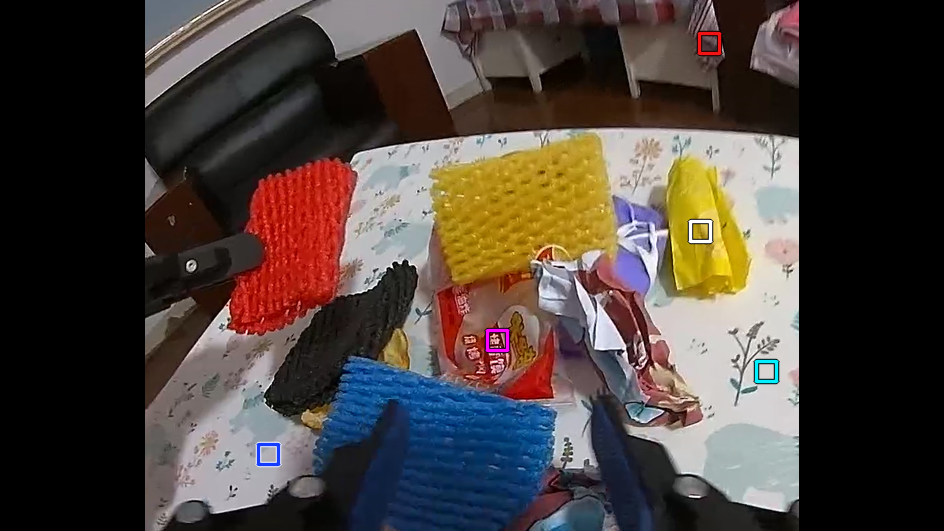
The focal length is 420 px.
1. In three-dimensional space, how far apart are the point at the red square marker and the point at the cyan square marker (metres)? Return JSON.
{"answer_m": 1.287}
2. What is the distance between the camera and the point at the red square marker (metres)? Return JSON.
{"answer_m": 1.010}
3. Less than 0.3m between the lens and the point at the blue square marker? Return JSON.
{"answer": true}
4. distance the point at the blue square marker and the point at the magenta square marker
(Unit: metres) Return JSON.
{"answer_m": 0.152}
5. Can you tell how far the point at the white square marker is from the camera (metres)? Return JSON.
{"answer_m": 0.187}
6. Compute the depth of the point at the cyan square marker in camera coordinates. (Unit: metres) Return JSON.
{"answer_m": 0.144}
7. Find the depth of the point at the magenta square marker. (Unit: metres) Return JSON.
{"answer_m": 0.186}
